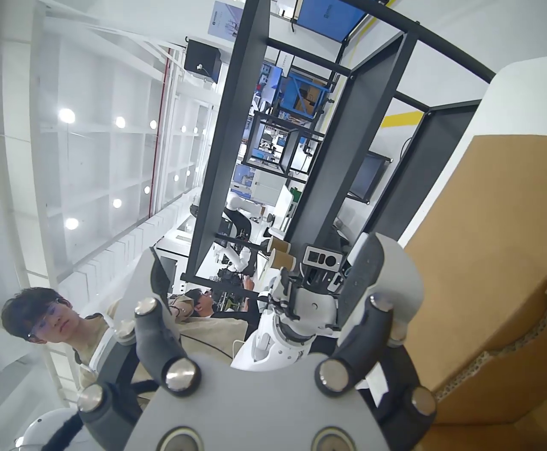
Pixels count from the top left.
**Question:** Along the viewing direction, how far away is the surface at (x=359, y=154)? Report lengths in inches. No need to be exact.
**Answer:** 19 in

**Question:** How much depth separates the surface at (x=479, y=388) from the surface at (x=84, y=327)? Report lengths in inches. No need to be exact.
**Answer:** 26 in

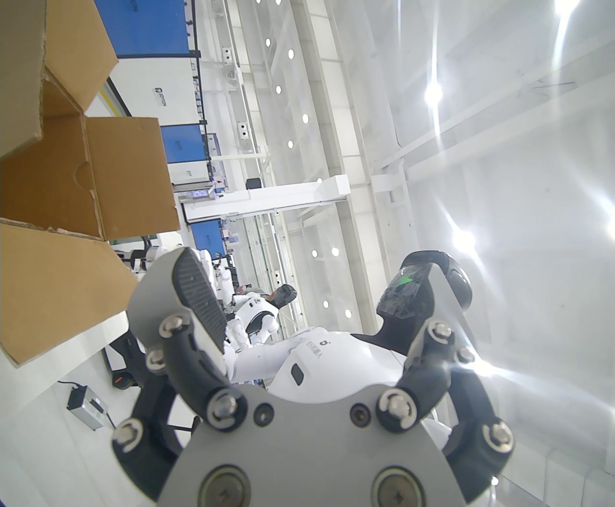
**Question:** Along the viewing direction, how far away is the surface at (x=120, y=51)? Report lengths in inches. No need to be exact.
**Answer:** 84 in

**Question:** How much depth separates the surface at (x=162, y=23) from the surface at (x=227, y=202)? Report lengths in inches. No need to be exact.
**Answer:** 167 in

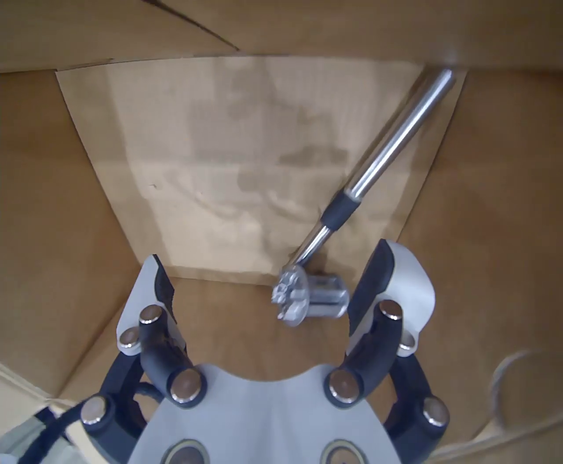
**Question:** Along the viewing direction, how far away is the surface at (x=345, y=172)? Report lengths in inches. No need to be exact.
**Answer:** 7 in

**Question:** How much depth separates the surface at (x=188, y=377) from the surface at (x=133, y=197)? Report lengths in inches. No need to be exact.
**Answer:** 6 in

